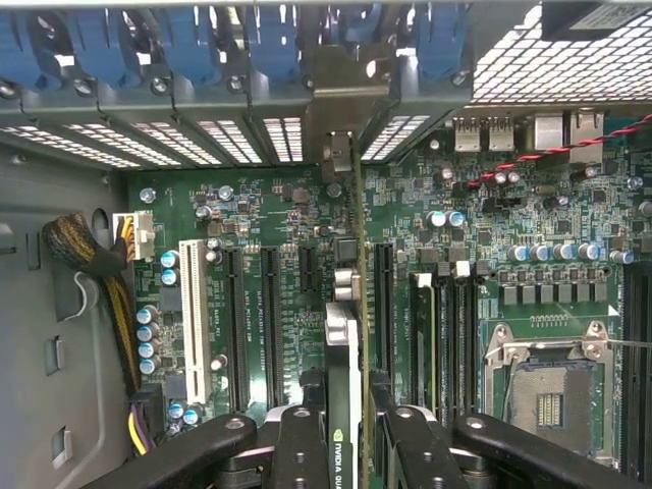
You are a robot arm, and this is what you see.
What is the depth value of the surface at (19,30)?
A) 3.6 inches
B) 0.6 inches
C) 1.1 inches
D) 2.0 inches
A
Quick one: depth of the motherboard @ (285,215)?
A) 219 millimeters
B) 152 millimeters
A
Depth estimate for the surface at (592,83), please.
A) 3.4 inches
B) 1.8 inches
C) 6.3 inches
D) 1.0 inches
C
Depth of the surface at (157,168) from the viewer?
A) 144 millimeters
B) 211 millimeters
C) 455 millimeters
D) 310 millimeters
B
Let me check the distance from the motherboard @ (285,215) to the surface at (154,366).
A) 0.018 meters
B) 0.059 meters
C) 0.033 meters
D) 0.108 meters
D
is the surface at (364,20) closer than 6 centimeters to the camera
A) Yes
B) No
B
